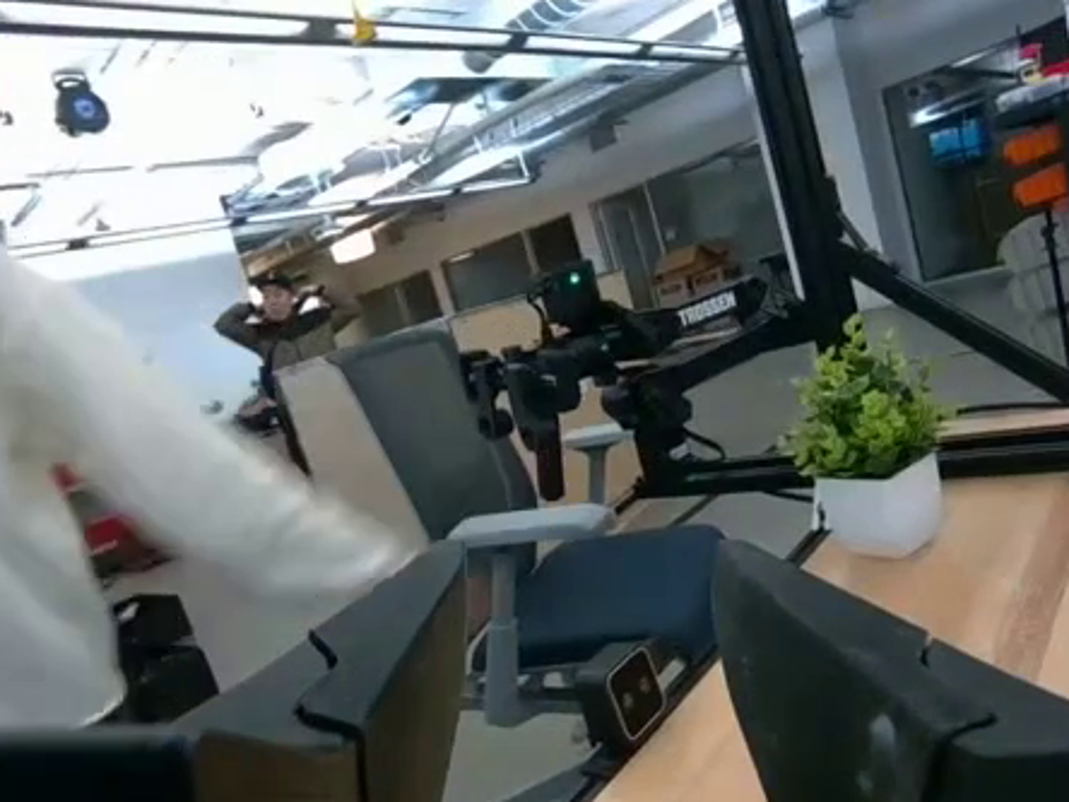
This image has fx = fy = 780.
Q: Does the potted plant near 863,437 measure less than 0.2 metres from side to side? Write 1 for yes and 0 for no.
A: 1
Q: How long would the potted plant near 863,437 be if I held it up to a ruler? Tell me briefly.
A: The actual length of the potted plant near 863,437 is close to 16 centimetres.
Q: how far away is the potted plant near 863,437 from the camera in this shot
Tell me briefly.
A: The potted plant near 863,437 lies at roughly 57 centimetres from the camera.
